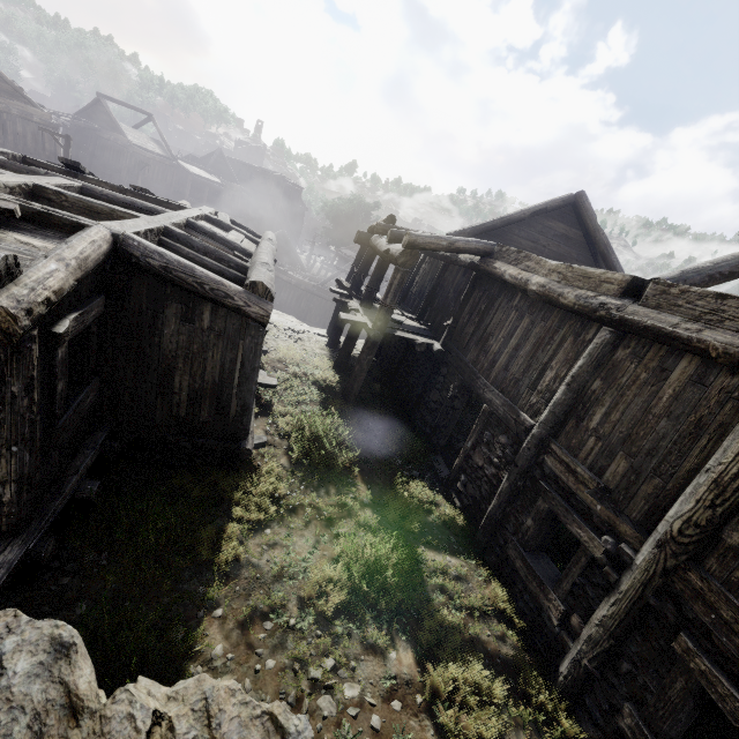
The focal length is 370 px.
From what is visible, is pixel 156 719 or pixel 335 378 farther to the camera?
pixel 335 378

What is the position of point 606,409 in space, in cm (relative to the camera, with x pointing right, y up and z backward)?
(359, -60, -559)

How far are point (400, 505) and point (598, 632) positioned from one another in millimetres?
3641

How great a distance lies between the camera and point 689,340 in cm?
475

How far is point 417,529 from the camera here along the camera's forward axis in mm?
7195

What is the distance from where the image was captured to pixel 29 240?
14.6ft

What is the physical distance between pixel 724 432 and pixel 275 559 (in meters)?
6.01

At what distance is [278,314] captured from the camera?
17.9m

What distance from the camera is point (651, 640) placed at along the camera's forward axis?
14.2 ft

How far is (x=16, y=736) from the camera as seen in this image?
2.54 meters

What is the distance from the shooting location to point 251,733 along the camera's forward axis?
2660 millimetres

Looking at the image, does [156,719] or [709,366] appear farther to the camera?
[709,366]

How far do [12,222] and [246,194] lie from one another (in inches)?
2130

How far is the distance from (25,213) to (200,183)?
41.5 meters

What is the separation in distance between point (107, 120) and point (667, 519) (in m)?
48.6

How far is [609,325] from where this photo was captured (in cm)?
598

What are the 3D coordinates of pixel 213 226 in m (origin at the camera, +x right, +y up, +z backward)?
(-4.62, 4.21, -10.91)

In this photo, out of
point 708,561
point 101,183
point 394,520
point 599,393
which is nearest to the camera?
point 708,561

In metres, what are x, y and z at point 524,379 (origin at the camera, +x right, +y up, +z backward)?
(3.12, -0.20, -7.43)

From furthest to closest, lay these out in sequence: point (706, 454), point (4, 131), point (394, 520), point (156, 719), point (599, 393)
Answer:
1. point (4, 131)
2. point (394, 520)
3. point (599, 393)
4. point (706, 454)
5. point (156, 719)

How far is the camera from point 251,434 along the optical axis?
283 inches

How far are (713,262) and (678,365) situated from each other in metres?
2.40

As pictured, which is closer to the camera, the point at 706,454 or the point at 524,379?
the point at 706,454
